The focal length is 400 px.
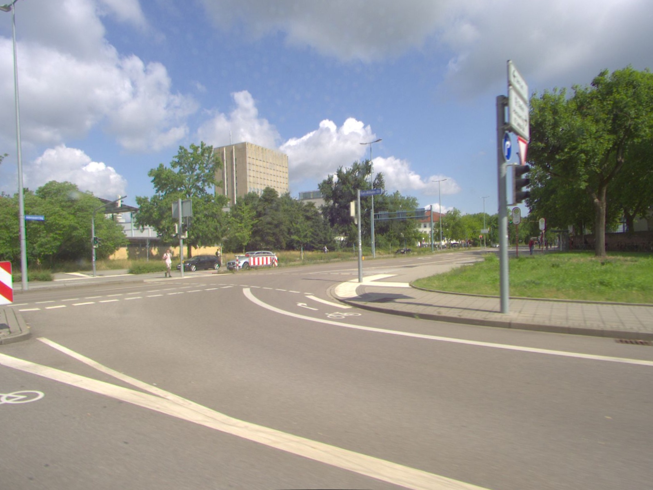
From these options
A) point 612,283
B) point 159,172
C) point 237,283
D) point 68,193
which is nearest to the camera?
point 612,283

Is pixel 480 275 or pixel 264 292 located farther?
pixel 480 275

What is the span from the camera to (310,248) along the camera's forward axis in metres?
79.4

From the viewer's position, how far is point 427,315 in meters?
9.18

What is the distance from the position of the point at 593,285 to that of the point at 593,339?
5.60m

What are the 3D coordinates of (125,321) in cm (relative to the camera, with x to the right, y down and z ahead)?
(-444, 164, 879)

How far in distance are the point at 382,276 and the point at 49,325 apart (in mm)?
12354

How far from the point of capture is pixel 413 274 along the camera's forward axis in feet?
59.2

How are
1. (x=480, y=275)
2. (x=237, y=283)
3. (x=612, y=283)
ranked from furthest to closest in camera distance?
(x=237, y=283)
(x=480, y=275)
(x=612, y=283)

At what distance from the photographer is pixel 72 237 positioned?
3723 centimetres

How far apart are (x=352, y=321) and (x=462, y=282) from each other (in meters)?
5.58

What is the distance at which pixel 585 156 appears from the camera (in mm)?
21612

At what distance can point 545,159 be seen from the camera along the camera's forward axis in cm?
2302

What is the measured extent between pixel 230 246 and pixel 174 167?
2051 centimetres

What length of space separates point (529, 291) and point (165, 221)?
43810 mm

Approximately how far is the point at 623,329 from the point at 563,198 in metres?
49.4

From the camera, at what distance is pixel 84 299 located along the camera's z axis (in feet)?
41.0

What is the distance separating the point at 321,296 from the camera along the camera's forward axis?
42.8 feet

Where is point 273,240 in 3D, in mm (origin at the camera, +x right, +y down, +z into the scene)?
(-8728, -654, 66209)

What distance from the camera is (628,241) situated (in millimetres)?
47783

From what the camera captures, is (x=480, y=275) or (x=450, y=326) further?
(x=480, y=275)

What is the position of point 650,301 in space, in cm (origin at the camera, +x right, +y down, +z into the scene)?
(750, 127, 933)

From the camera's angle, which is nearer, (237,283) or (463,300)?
(463,300)
